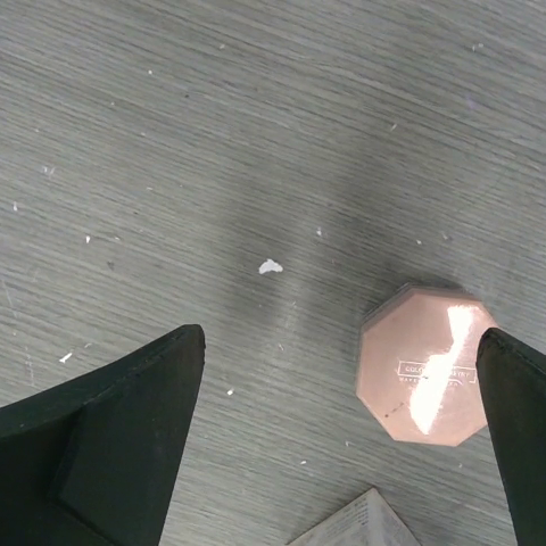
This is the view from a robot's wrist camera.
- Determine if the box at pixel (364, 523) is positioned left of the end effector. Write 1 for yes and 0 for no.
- 0
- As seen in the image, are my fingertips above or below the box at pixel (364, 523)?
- above
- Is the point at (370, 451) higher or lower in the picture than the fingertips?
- lower
